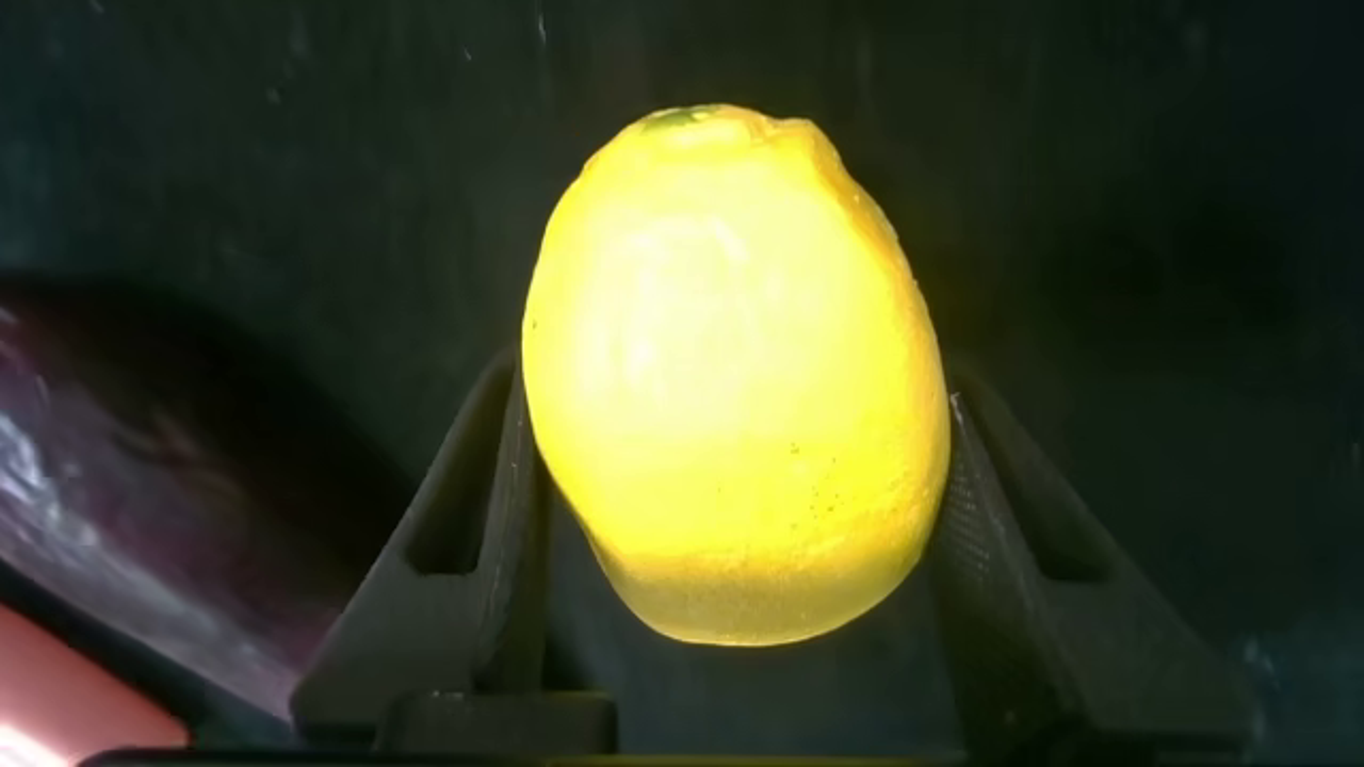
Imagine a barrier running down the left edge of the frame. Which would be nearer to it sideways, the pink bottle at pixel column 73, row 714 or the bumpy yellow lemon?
The pink bottle
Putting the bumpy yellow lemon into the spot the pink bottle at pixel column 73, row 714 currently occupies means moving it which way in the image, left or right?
Left
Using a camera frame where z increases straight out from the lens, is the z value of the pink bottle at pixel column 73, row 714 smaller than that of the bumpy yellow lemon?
No
